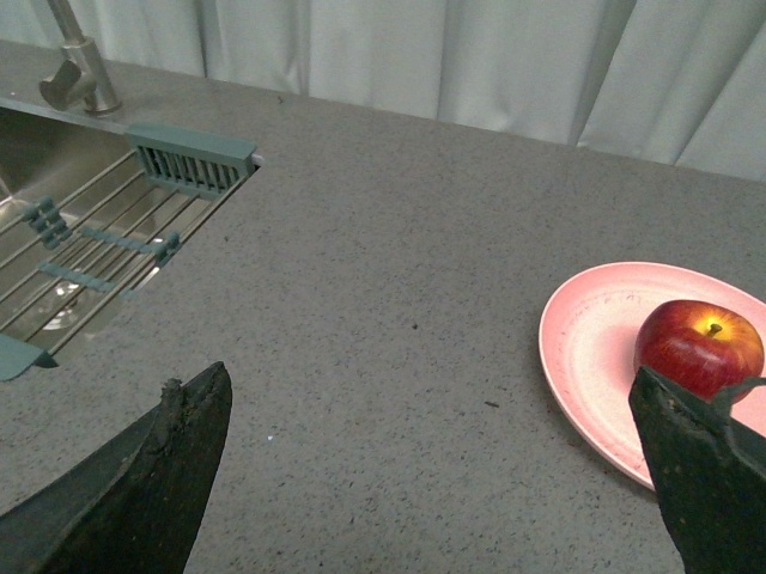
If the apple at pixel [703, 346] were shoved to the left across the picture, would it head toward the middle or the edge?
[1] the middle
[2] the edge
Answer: [1] the middle
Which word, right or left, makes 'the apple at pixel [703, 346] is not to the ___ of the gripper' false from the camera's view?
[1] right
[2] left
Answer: [1] right
